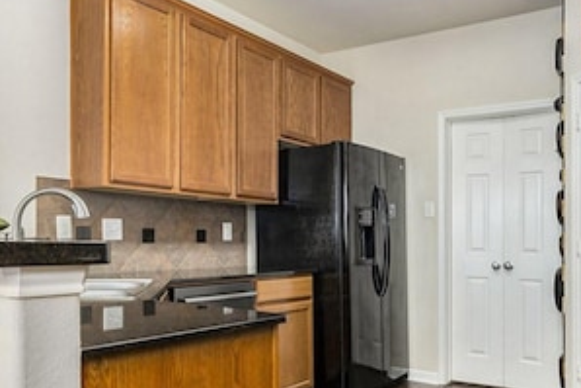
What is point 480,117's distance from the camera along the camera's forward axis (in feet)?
13.9

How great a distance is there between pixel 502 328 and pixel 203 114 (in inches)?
99.6

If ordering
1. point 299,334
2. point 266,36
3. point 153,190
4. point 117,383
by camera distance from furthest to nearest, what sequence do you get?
point 266,36, point 299,334, point 153,190, point 117,383

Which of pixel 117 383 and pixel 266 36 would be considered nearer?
pixel 117 383

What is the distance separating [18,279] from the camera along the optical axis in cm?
92

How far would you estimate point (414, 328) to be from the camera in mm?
4369

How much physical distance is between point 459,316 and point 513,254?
2.04 feet

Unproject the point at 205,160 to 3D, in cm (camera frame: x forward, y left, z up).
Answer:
(342, 47, 18)

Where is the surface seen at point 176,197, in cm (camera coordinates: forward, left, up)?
(346, 65, -3)

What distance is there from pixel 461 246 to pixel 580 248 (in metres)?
1.17

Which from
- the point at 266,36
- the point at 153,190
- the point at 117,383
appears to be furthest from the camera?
the point at 266,36

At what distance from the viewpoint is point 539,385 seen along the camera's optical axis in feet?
12.7

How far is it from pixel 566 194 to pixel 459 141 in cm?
113

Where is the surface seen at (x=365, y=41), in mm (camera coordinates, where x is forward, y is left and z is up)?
(4700, -599, 1172)

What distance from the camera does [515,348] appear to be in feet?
13.1

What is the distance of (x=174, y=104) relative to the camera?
3235mm

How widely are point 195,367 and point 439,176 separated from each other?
11.0 feet

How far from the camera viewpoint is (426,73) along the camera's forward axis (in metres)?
4.47

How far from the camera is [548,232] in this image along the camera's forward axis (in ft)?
12.9

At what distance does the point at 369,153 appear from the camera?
400 centimetres

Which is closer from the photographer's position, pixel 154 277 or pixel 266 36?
pixel 154 277

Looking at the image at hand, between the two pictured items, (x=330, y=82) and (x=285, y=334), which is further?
(x=330, y=82)

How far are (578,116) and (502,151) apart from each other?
915mm
